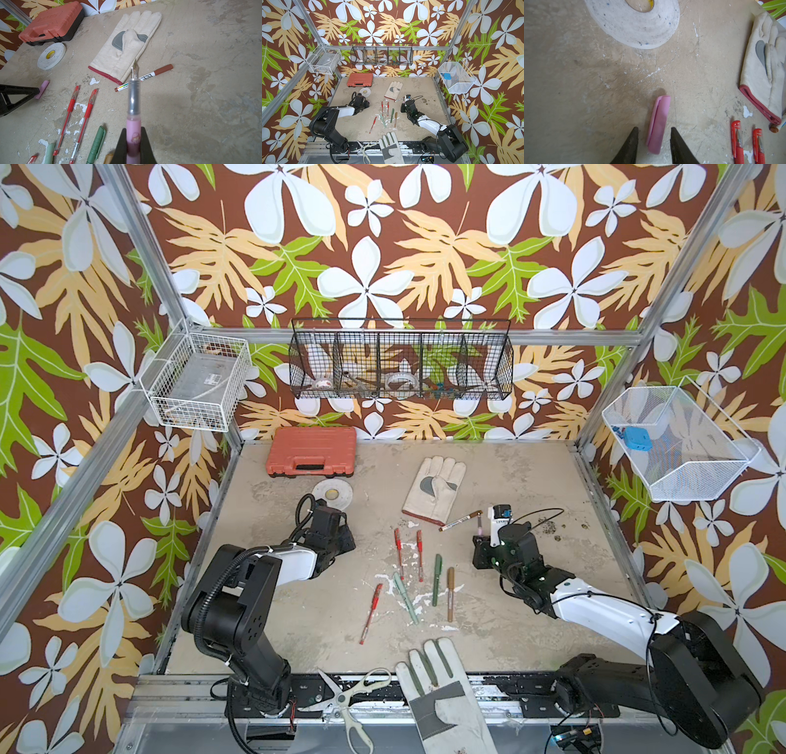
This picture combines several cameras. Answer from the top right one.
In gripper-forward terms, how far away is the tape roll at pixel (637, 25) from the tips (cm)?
About 6.2 centimeters.
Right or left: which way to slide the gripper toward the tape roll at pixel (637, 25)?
Looks like left.
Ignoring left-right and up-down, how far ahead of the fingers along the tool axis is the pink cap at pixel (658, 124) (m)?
0.006 meters in the pointing direction.
